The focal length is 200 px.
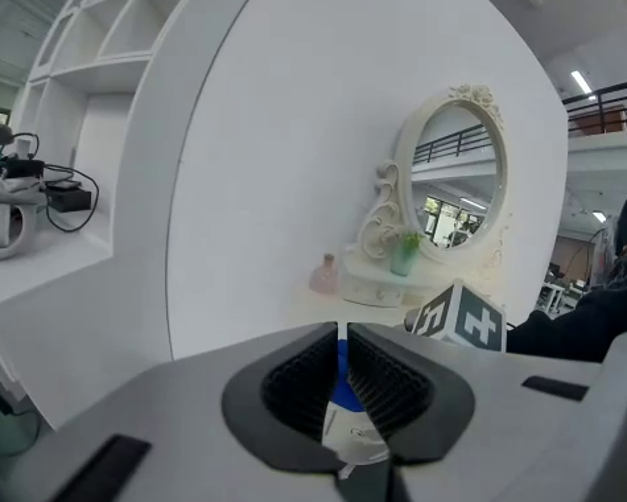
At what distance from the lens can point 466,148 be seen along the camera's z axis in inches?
21.66

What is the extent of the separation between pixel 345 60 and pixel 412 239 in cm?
64.0

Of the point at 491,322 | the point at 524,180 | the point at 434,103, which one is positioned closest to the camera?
the point at 491,322

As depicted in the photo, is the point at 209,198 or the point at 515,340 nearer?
the point at 515,340

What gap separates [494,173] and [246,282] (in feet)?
3.512

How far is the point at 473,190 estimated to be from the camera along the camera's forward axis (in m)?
0.597

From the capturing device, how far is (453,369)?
0.056 metres

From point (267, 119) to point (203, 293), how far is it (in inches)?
25.43

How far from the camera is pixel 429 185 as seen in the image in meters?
0.588

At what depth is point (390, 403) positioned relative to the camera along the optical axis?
2.90 inches

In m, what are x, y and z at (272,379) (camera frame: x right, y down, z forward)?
(-0.016, 0.046, 0.067)

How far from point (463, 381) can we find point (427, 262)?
2.255ft

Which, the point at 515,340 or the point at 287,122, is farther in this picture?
the point at 287,122

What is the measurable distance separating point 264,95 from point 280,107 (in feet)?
0.235

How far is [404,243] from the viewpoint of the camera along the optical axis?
0.527 m

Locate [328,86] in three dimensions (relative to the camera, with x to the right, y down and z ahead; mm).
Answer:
(28, -529, 516)

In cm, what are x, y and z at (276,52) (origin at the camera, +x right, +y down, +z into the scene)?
(-15.8, -66.1, 48.6)

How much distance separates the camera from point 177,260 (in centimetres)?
69.0

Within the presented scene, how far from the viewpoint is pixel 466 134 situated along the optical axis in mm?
532

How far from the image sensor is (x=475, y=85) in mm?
429

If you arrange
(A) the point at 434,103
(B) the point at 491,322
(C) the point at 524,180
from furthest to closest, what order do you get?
(C) the point at 524,180 → (A) the point at 434,103 → (B) the point at 491,322

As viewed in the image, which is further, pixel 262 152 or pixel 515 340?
pixel 262 152

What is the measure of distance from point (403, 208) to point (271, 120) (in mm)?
511
